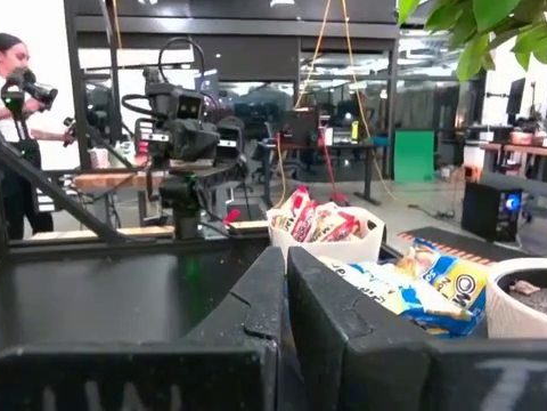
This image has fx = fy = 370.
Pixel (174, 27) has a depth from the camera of 367.7 centimeters.
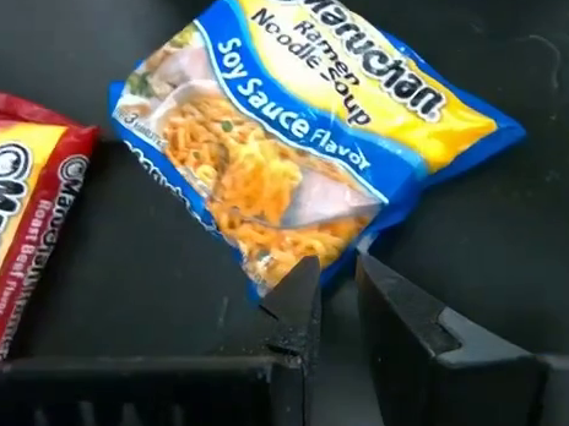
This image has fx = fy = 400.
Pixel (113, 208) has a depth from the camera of 20.6 centimeters.
